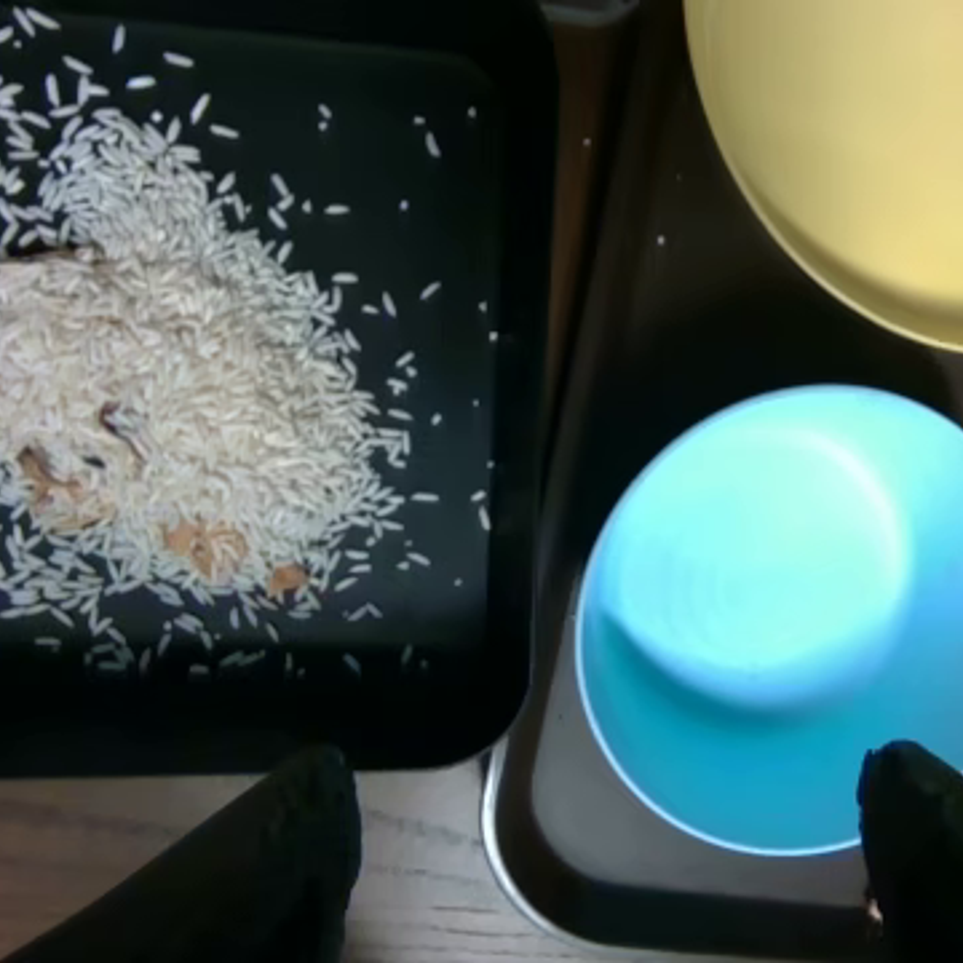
How far must you still advance to be level with the light blue bowl seen at column 798, row 616 in m? Leave out the unit.
0.146
How far left or right should I steer the arm to line up with the light blue bowl seen at column 798, row 616 in m?
right: 0.059
Please say distance from gripper finger tip until the black tray seen at column 442, row 680. Give it in m. Leave out the unit.
0.157
